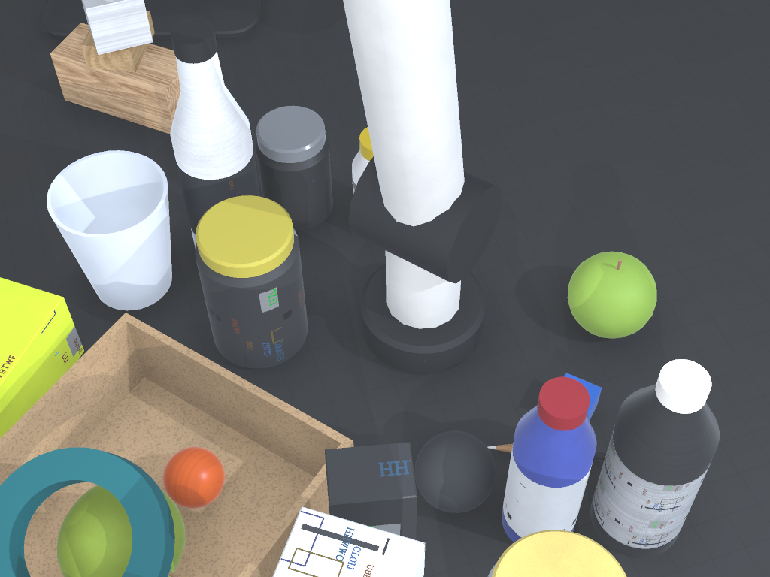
Prompt: The jar at pixel (295, 164) — depth?
[a] 1.690 m
[b] 0.458 m
[c] 3.245 m
[d] 0.880 m
Response: [d] 0.880 m

Prompt: depth of pixel (65, 92)
[a] 1.043 m
[b] 0.628 m
Response: [a] 1.043 m

Prompt: Which is further into the scene, the bottle at pixel (656, 462) or pixel (183, 270)?
[a] the bottle at pixel (656, 462)
[b] pixel (183, 270)
Response: [b] pixel (183, 270)

Prompt: How far into the scene is pixel (616, 463), counting from the camera?
[a] 0.316 m
[b] 0.214 m
[c] 0.467 m
[d] 0.692 m
Response: [d] 0.692 m

Prompt: How much is the distance from the bottle at pixel (656, 462) to pixel (616, 463)?
[a] 0.026 m
[b] 0.038 m
Response: [b] 0.038 m

Prompt: Please report the distance between the lens and pixel (24, 512).
[a] 0.674 m
[b] 0.986 m
[c] 0.461 m
Response: [a] 0.674 m

Prompt: Looking at this photo, is pixel (177, 273) farther from the camera than pixel (227, 409)?
[a] No
[b] Yes
Response: [b] Yes

Prompt: What's the distance from my viewpoint to pixel (268, 400)?
[a] 0.514 m
[b] 0.747 m
Response: [b] 0.747 m

